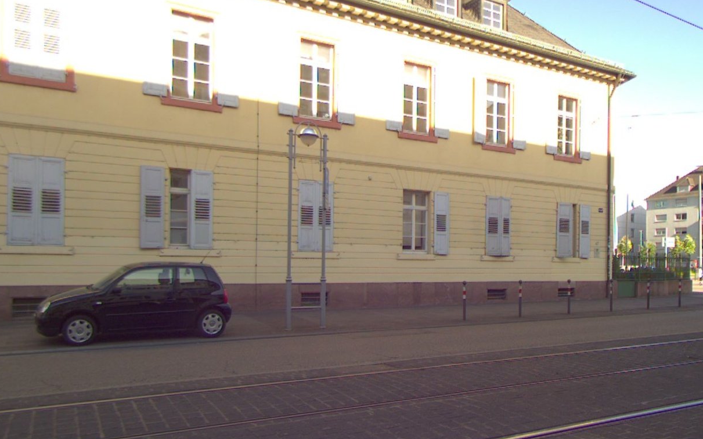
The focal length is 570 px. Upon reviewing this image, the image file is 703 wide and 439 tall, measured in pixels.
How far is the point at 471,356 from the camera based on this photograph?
8.29 metres

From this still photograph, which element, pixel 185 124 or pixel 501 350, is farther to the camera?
pixel 185 124

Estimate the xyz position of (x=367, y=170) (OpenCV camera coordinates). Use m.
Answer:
(0.55, -1.47, 18.07)

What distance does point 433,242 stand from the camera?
62.3 feet

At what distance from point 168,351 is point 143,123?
746cm

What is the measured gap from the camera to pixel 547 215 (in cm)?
2147

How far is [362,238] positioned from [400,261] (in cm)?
156

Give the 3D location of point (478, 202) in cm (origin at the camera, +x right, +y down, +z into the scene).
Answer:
(451, -59, 1997)

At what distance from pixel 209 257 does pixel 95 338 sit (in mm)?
4905

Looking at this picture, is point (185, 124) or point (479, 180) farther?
point (479, 180)

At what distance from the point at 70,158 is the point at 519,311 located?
488 inches

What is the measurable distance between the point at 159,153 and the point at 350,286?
6451mm

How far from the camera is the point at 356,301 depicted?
57.9 feet

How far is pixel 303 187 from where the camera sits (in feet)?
56.0

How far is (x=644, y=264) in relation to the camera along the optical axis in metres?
24.2

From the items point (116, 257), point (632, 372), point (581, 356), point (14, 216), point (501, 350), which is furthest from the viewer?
point (116, 257)

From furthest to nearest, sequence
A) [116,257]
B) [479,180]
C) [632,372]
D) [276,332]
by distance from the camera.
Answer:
[479,180] > [116,257] > [276,332] > [632,372]

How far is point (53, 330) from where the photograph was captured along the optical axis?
35.0 feet

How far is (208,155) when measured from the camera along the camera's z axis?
1593 centimetres

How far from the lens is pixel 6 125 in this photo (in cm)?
1396

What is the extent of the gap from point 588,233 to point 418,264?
832 centimetres

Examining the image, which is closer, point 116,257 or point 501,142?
point 116,257

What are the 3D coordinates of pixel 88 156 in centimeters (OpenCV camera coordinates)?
(-637, -146, 1467)
